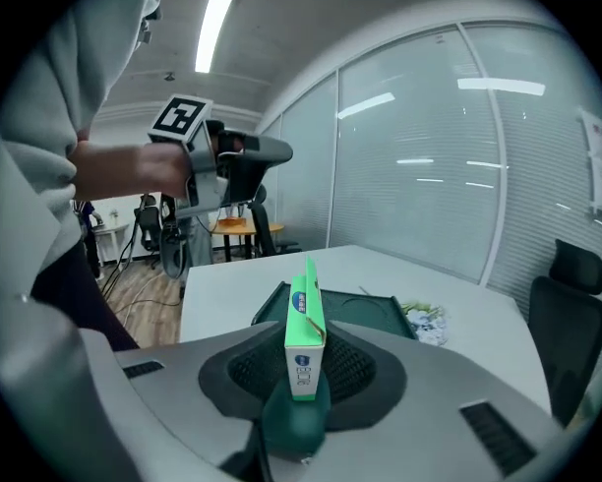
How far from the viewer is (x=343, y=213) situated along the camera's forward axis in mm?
1237

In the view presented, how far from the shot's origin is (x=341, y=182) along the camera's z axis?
3.996ft

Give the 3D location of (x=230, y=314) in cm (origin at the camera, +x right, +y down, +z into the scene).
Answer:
(-17.4, 18.1, 32.5)

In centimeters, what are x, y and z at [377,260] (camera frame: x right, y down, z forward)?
(43.6, 10.9, 79.1)

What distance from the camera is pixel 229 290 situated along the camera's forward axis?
42.8 centimetres

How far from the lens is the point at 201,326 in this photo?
10.63 inches

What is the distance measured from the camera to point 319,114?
52.40 inches

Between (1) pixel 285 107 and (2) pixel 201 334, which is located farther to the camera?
(1) pixel 285 107

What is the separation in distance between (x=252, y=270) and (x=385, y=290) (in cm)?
51.3

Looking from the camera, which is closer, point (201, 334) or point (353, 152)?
point (201, 334)

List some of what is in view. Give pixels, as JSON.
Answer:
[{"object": "bandage box", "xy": [304, 324]}]

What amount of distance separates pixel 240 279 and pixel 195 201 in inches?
15.97

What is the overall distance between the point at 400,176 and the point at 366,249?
556mm

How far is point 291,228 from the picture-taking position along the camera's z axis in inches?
79.52

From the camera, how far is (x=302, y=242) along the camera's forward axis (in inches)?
72.25

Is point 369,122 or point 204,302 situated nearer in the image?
point 204,302

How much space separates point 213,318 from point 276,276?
27.6cm

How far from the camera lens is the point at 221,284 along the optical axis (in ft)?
1.501
